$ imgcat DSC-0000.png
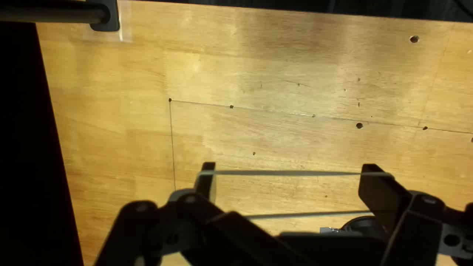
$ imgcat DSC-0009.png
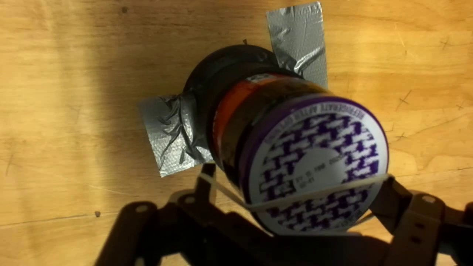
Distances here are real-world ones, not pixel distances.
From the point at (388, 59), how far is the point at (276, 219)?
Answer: 21.6 centimetres
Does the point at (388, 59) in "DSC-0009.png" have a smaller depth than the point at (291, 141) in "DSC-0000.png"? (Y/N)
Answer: Y
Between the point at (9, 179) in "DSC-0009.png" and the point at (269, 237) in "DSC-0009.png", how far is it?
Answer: 22.8 centimetres
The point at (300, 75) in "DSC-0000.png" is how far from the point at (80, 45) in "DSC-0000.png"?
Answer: 34.3 centimetres
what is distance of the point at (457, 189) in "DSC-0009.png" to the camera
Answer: 33.4 centimetres
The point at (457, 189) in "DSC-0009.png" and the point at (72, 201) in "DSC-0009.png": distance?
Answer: 42.4 centimetres
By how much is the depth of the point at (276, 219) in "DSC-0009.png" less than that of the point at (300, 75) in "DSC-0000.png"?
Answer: 26.9 centimetres
